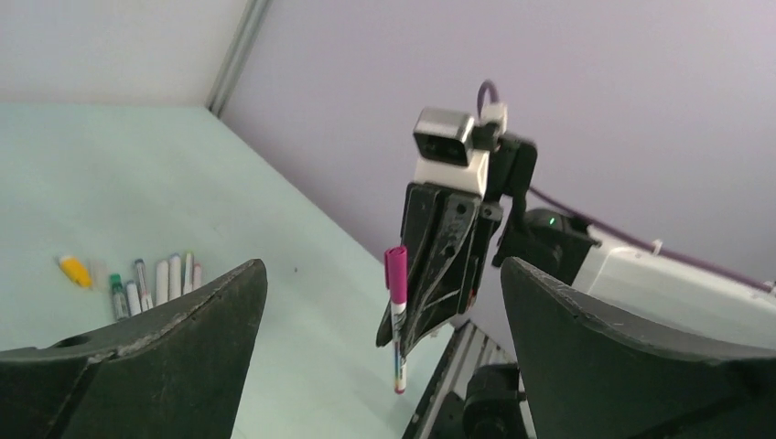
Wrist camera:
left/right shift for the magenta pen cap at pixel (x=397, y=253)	0.7 centimetres to the right
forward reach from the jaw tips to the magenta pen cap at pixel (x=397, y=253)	5.6 centimetres
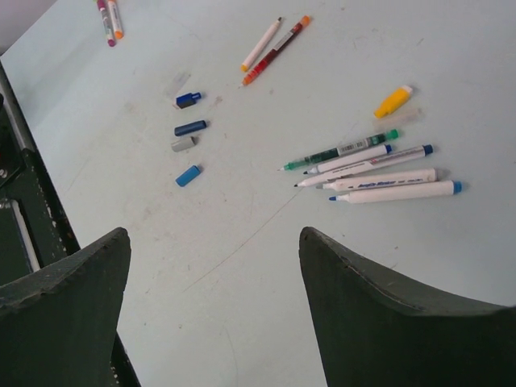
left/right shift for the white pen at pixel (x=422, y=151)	19.6 centimetres to the right
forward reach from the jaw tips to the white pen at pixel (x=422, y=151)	15.6 centimetres
